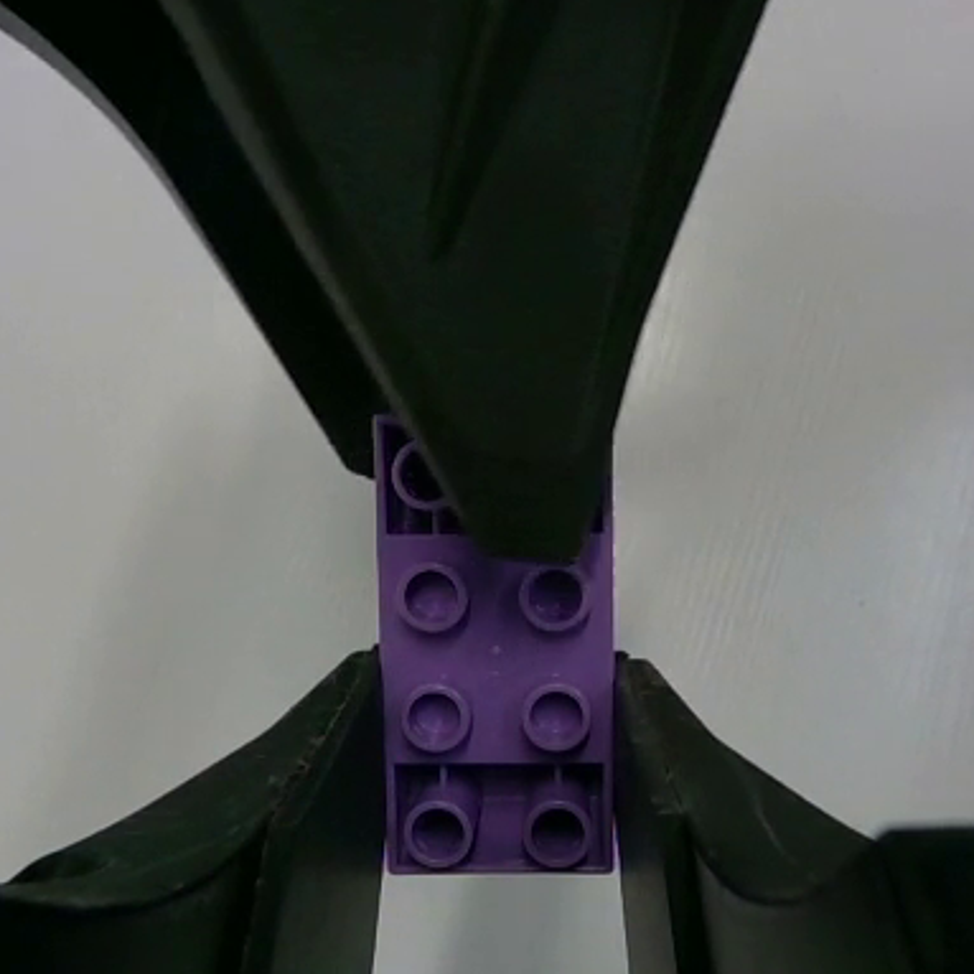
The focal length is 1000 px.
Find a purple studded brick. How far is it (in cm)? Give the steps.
Pixel: (497, 647)
Edges: (382, 645), (611, 645)
Span in the image = 611 − 382 = 229 px
Real span ≈ 3.0 cm
Depth = focal length × real span ÷ span in the image = 1000 × 3.0 ÷ 229 = 13.1 cm
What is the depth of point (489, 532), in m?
0.107
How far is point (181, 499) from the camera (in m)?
0.400
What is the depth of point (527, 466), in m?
0.106
